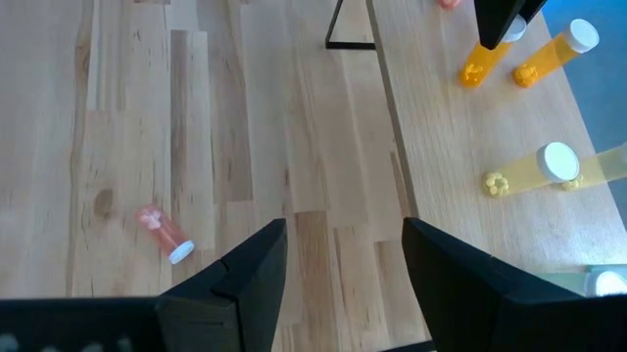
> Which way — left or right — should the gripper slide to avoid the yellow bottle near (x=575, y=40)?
left
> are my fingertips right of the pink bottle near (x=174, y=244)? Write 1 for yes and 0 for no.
1
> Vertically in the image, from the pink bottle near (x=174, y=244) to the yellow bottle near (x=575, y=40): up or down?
up
